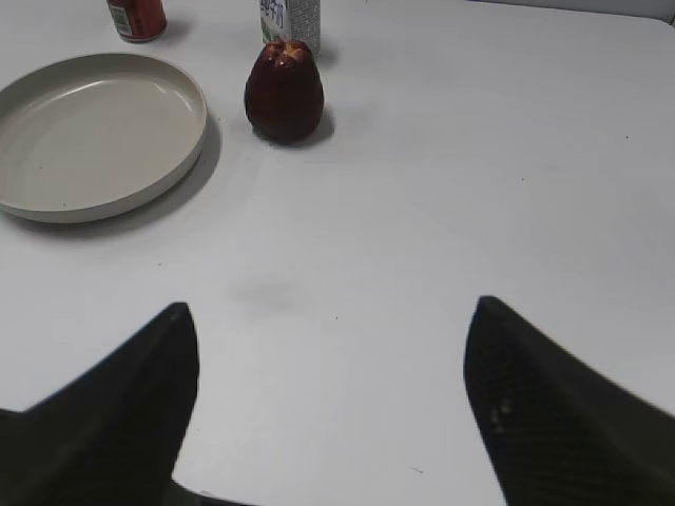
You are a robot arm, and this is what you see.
- The spot at 605,152 — depth?
- 44.5 centimetres.
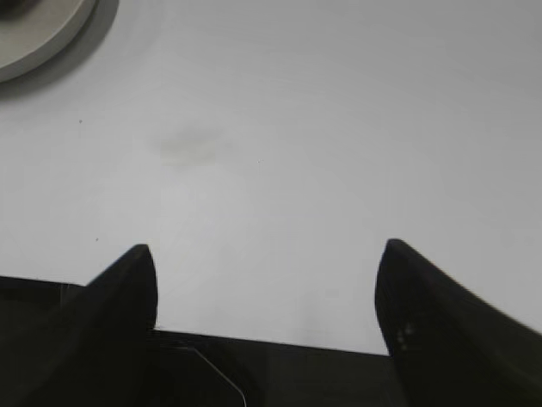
- The spot at 502,184 — depth?
- 30.9 centimetres.
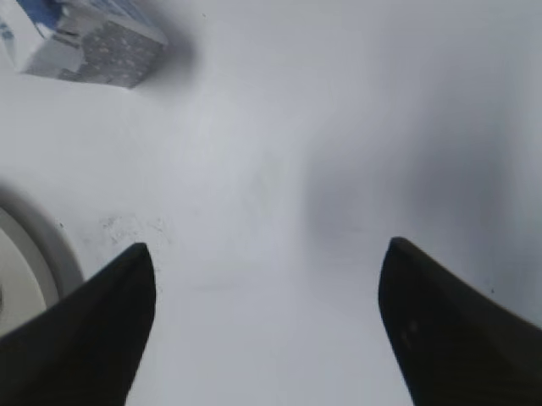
- The spot at 425,342 — depth?
- 9.4 centimetres.
